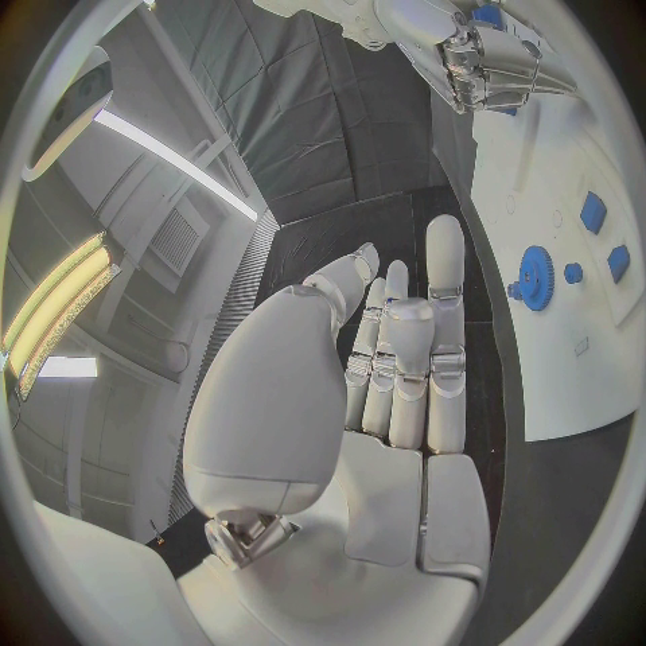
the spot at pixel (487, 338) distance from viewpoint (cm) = 56
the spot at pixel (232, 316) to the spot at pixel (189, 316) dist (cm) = 61
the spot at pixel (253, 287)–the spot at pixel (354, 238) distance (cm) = 80
